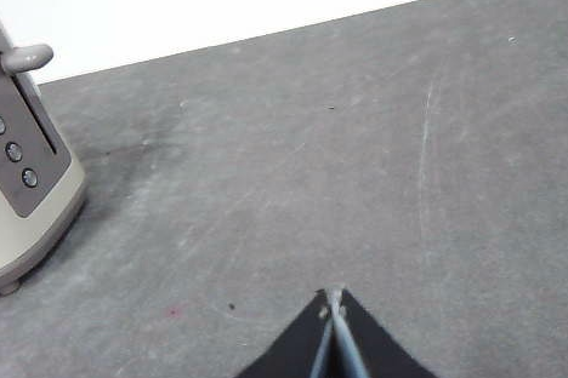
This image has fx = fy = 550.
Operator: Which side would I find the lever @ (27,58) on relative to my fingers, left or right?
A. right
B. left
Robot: B
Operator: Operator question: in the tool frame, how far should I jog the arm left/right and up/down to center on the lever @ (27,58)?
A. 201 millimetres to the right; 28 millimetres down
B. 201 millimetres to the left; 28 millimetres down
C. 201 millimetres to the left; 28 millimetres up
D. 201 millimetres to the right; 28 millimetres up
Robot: C
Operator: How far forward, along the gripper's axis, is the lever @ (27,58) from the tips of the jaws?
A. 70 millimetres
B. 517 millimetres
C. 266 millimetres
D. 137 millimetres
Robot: C
